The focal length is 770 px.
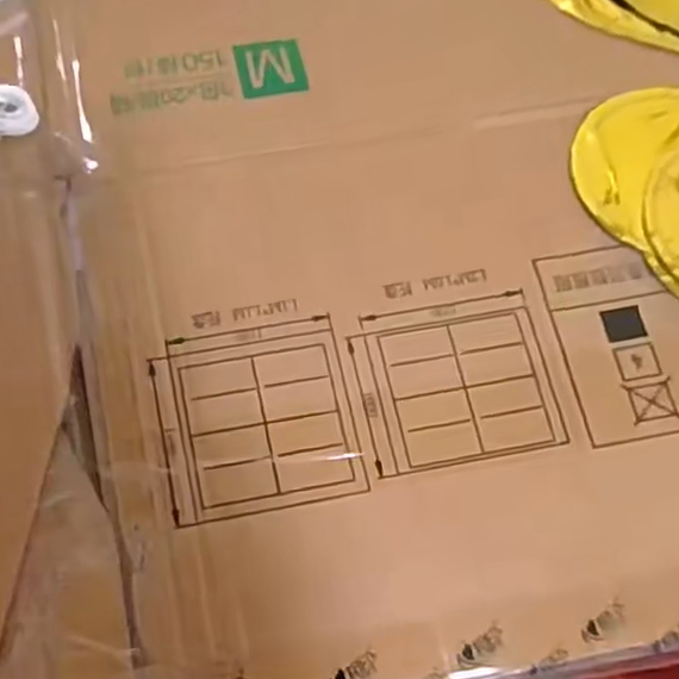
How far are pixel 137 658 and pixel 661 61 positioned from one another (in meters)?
0.38

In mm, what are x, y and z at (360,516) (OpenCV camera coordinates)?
(7, 75, 320)

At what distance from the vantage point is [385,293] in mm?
355

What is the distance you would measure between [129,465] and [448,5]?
0.29m

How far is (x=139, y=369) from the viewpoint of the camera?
32.6 cm

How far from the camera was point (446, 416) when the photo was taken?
0.34 metres

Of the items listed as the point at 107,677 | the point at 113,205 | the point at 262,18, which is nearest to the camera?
the point at 107,677

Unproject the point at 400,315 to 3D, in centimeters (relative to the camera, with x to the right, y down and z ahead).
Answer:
(2.6, -1.0, 35.2)

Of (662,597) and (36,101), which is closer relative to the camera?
(662,597)

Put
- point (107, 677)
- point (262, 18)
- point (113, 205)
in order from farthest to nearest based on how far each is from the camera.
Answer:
point (262, 18)
point (113, 205)
point (107, 677)

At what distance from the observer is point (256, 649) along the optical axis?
0.30m

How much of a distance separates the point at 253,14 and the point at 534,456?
0.26 metres

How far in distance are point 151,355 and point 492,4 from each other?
0.874 ft

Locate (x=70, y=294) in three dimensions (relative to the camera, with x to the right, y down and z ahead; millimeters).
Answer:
(-121, -19, 334)

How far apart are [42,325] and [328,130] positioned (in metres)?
0.17

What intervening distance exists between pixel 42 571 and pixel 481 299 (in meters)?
0.22

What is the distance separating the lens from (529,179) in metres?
0.38

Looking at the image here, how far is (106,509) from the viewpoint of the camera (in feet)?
1.00

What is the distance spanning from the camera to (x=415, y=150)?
1.254 feet

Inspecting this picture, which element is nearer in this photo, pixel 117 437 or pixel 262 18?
pixel 117 437

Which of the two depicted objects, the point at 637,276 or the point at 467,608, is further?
the point at 637,276

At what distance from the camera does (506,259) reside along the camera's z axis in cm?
37.0

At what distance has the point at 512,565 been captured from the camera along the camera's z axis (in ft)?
1.06
